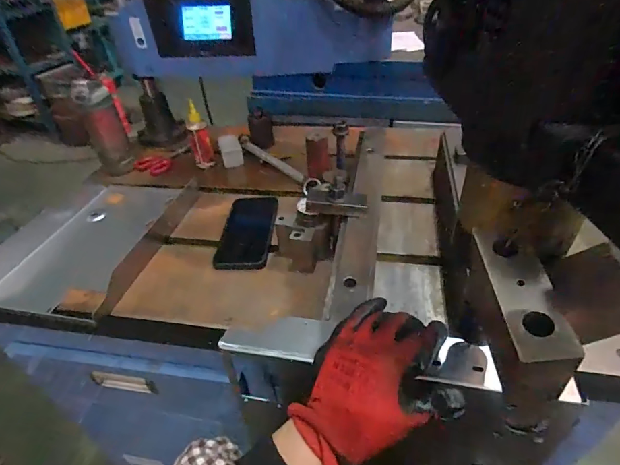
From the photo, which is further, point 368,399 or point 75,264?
point 75,264

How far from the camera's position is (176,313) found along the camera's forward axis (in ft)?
1.61

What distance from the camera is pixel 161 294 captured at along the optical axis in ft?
1.70

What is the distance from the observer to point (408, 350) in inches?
11.56

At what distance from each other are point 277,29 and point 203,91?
0.38 m

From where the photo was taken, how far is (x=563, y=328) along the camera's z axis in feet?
0.49

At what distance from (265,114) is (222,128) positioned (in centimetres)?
33.2

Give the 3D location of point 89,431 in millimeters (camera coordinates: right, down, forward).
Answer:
(-630, 569, 1075)

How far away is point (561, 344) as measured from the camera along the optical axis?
14.5 cm

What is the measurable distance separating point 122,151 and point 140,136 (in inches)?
2.36

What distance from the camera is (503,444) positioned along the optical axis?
371 mm

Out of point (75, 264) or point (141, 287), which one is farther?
point (75, 264)

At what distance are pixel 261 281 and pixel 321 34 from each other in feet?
1.61

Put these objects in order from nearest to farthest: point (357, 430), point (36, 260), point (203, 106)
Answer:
1. point (357, 430)
2. point (36, 260)
3. point (203, 106)

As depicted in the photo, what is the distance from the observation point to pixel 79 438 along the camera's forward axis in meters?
1.06

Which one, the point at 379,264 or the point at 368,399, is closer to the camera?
the point at 368,399

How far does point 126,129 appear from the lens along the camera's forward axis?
2.782ft

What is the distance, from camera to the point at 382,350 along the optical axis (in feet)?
0.95

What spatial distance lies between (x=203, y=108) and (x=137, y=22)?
1.022 ft

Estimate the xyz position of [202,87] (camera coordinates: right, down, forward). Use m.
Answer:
(-0.289, -0.388, 1.011)

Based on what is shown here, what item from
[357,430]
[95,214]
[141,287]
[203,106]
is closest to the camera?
[357,430]

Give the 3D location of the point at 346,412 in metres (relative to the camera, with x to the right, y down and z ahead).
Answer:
(0.026, 0.128, 0.268)

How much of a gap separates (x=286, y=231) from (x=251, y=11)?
428 mm
